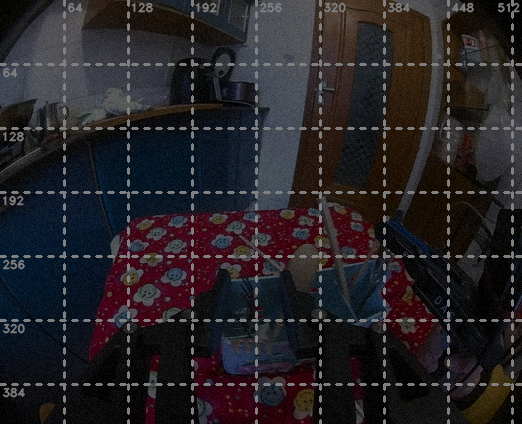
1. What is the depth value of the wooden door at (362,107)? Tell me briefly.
104.3cm from the camera.
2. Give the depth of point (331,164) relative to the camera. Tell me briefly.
Looks like 133.1cm.
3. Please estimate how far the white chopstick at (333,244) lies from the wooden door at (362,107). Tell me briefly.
Close to 132.6cm.
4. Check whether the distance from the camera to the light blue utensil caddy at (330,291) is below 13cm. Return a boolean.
False
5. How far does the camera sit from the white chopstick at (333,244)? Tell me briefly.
Looks like 18.2cm.
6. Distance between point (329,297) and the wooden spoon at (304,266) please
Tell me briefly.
Best guess: 8.3cm.
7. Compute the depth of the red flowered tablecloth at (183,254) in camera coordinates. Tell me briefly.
About 32.7cm.
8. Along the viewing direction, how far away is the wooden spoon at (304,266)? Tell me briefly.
Somewhere near 15.0cm.
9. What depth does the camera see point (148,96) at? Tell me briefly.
Somewhere near 87.5cm.
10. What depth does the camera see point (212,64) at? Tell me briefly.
Looks like 84.7cm.
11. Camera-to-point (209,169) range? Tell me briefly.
Somewhere near 91.6cm.
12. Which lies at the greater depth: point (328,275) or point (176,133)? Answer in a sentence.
Point (176,133) is more distant.
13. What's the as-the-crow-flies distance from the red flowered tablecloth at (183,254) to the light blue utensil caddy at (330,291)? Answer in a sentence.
It comes to 24.2cm.
